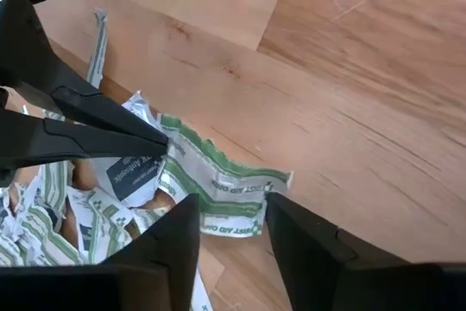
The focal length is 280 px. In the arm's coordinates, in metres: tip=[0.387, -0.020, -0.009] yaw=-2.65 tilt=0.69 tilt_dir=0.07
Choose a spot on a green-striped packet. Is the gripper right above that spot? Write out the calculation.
Green-striped packet: at (220, 183)
Going straight down, the gripper lands at: (238, 203)
Error right in the picture ≈ -0.006 m
Error up in the picture ≈ 0.008 m
Picture right, in the arm's axes = (cos(yaw), sin(yaw)) = (cos(-2.65), sin(-2.65)) = (-0.882, -0.472)
Picture up, in the arm's axes = (-sin(yaw), cos(yaw)) = (0.472, -0.882)
Move = error right * picture right + error up * picture up = -0.006 * (-0.882, -0.472) + 0.008 * (0.472, -0.882) = (0.009, -0.004) m
Target = tip + move = (0.387, -0.020) + (0.009, -0.004) = (0.396, -0.024) m
Length of the move = sqrt(0.009^2 + (-0.004)^2) = 0.010 m
Lined up (within 0.02 m)? 0.010 < 0.02, so yes
